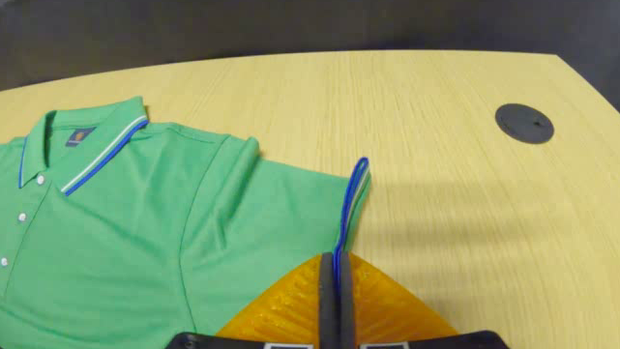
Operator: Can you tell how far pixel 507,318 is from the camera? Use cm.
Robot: About 11.9 centimetres
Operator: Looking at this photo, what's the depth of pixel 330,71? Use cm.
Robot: About 29.2 centimetres
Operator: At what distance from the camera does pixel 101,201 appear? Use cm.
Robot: About 19.8 centimetres
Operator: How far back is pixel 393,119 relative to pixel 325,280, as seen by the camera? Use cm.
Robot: About 11.3 centimetres
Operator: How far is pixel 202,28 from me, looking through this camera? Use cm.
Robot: About 30.7 centimetres
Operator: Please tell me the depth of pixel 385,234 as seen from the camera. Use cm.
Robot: About 16.7 centimetres
